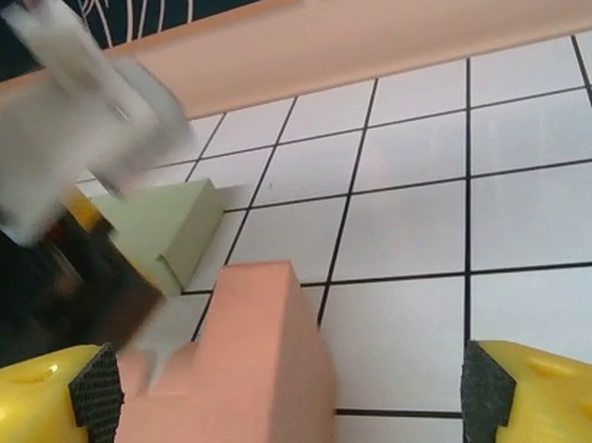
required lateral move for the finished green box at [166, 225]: left
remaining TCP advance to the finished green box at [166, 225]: 34.7 cm
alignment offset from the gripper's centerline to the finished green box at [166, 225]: left: 9.8 cm, down: 19.5 cm
